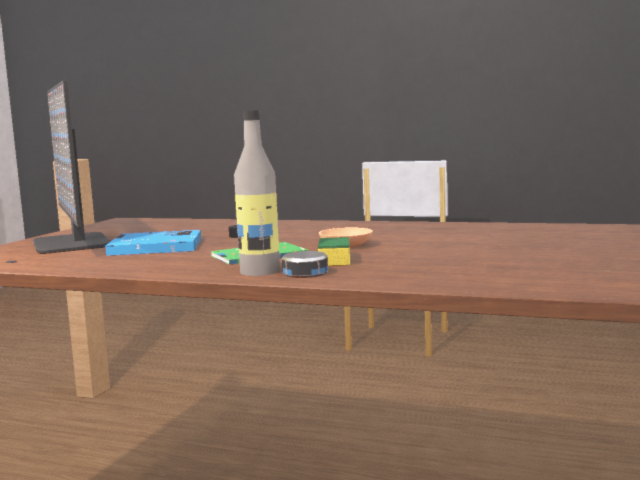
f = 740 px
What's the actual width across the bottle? 0.07 m.
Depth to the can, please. 1.33 m.
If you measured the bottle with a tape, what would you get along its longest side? 0.30 m.
